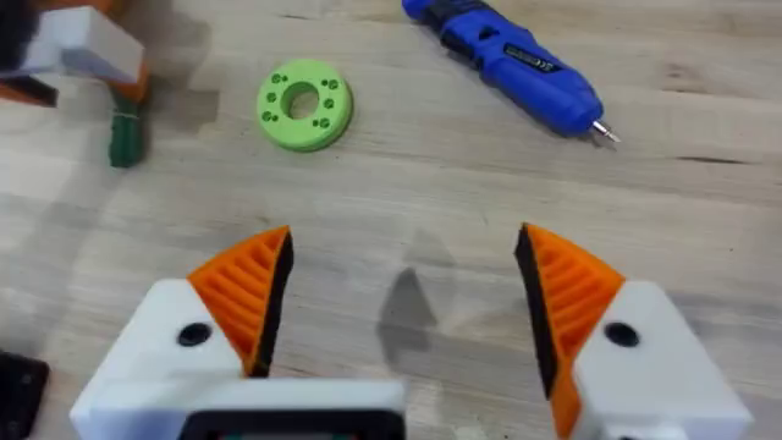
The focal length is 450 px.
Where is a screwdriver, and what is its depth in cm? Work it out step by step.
Pixel: (519, 67)
Opposite edges: (497, 87), (535, 41)
Size in the image = √((535 − 497)² + (87 − 41)²) = 60 px
Real size ≈ 4.7 cm
Depth = focal length × real size / size in the image = 450 × 4.7 / 60 = 35.2 cm
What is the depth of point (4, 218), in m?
0.465
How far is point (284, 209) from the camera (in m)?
0.419
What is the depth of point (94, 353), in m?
0.421
